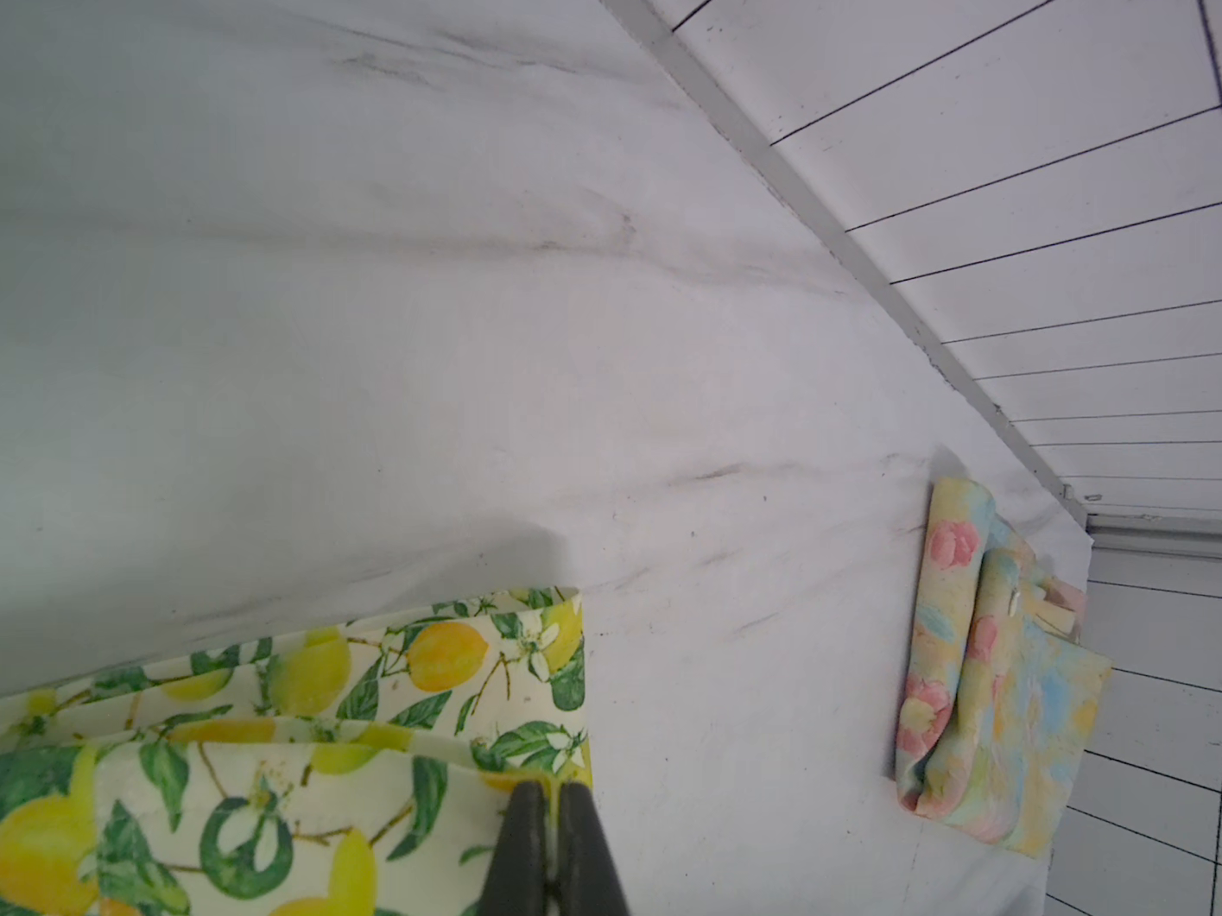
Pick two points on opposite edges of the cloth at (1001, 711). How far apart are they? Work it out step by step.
Real span ≈ 19.2 cm
Edge pixels: (982, 840), (1026, 545)
Span in the image = √((1026 - 982)² + (840 - 545)²) = 298 px
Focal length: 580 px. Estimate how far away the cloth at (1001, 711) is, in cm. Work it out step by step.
Distance from the camera = focal length · real span / span in the image = 580 · 19.2 / 298 = 37.4 cm
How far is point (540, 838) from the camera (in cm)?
8.0
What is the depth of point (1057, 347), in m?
0.374
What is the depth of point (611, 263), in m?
0.219
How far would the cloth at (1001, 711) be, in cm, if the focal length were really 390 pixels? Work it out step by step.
Distance from the camera = focal length · real span / span in the image = 390 · 19.2 / 298 = 25.1 cm
